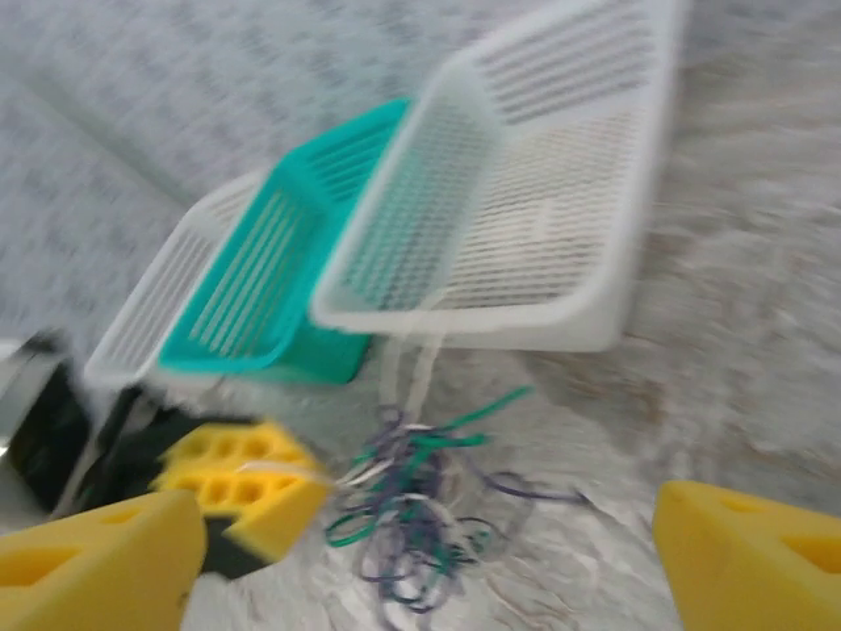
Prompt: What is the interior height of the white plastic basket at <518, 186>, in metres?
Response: 0.099

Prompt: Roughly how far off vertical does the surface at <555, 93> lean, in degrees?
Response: 14

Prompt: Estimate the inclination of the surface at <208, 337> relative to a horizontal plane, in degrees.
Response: 80

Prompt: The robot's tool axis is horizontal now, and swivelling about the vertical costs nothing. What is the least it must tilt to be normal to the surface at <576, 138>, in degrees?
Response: 89

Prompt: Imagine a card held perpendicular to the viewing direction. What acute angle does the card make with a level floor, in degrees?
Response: 53

